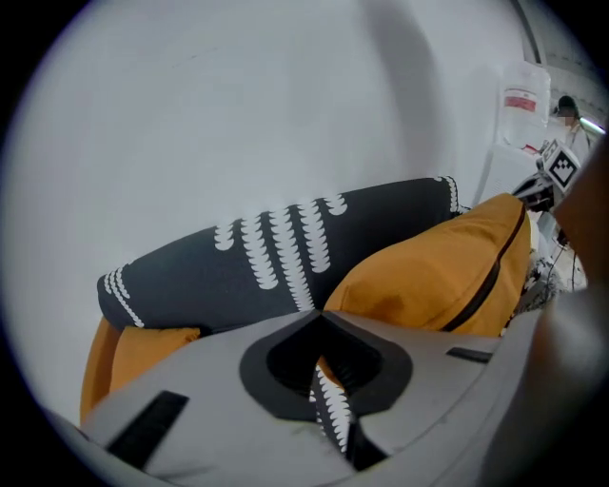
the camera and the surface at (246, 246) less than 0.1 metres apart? No
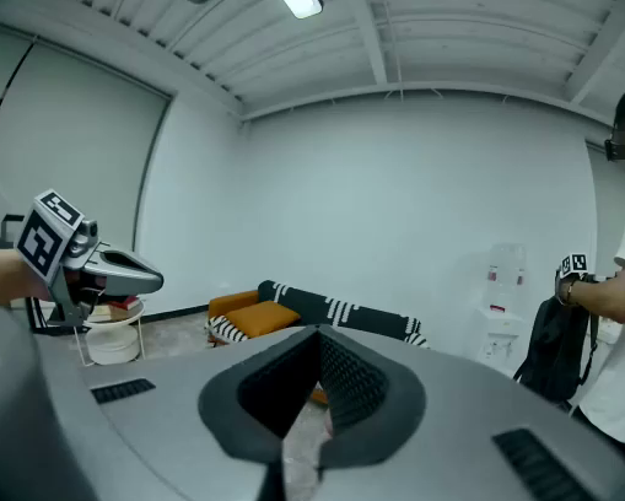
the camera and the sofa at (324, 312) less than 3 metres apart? Yes
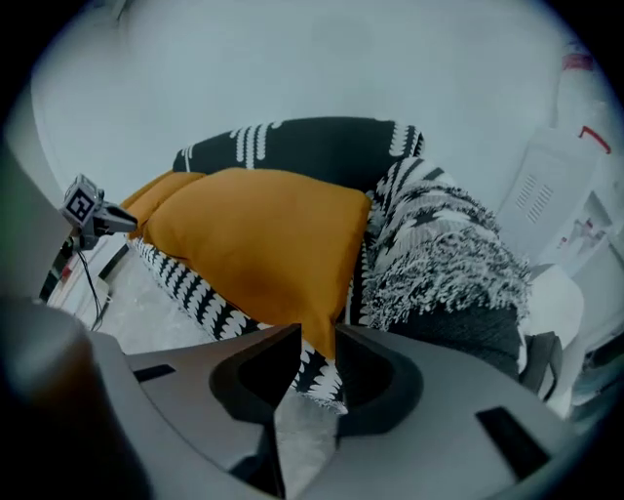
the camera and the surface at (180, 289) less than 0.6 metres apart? Yes
